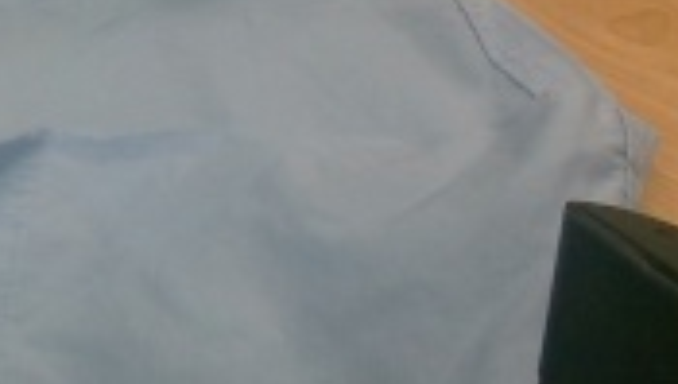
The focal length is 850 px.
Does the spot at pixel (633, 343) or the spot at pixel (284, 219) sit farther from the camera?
spot at pixel (284, 219)

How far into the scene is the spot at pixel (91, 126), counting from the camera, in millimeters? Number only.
179

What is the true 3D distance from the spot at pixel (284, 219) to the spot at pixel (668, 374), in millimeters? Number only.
75

